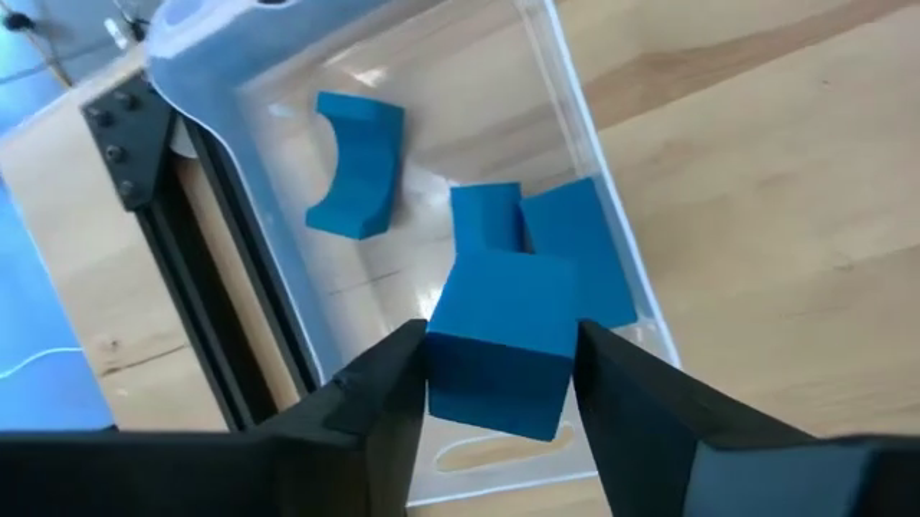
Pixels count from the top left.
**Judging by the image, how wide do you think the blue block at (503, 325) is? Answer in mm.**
29 mm

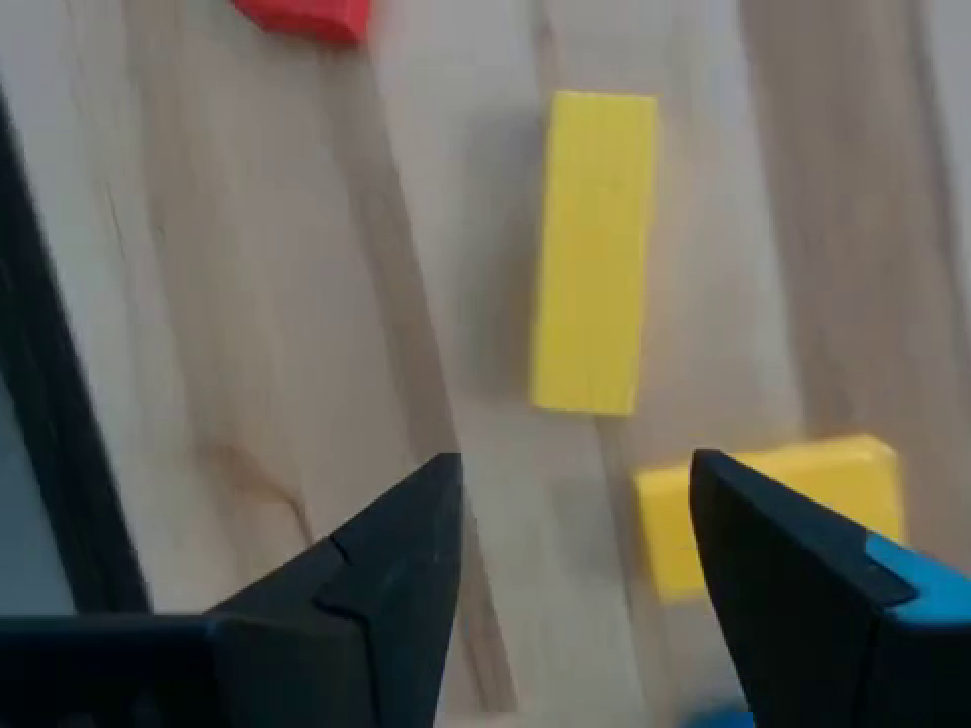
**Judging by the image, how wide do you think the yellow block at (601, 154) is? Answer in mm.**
23 mm

